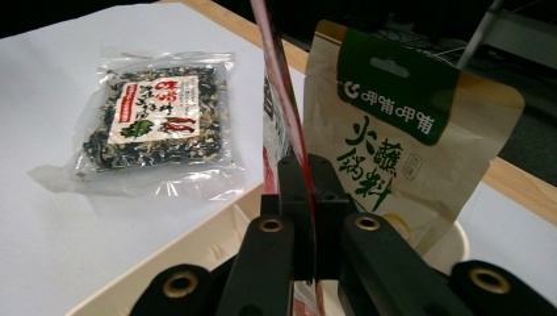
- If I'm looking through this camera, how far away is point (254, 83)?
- Looking through the camera, point (254, 83) is about 0.414 m away.
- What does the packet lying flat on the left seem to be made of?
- It seems to be made of clear plastic.
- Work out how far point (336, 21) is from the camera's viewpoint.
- From the viewpoint of this photo, point (336, 21) is 1.551 m away.
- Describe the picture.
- A black gripper holds a thin packet edge-on over a cream-coloured bin with a standing food pouch in it, while a clear packet of dark flakes lies on a white table to the left.
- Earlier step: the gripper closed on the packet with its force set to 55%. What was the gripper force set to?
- 55%
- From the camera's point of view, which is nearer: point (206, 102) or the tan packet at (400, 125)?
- Checking point (206, 102) against the tan packet at (400, 125), the one with less depth is the tan packet at (400, 125).
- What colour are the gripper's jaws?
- The gripper's jaws are black.
